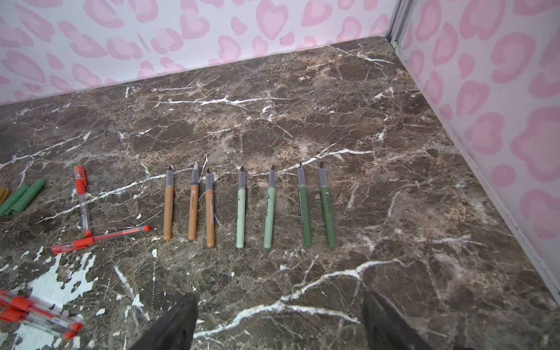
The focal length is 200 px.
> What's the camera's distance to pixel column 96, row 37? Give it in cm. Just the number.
44.4
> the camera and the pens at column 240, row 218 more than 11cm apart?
yes
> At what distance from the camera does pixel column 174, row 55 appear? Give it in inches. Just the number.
19.3
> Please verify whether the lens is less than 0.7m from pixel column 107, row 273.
yes
